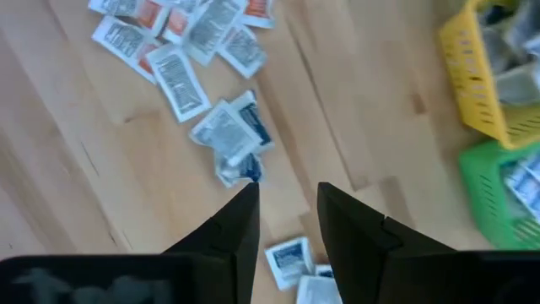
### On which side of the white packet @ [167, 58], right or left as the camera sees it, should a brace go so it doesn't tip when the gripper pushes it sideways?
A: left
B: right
A: left

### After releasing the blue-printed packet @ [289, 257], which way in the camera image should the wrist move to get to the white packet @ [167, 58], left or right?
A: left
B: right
A: left

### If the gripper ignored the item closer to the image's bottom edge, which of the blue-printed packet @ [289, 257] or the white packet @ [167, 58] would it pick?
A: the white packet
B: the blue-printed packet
A: the white packet

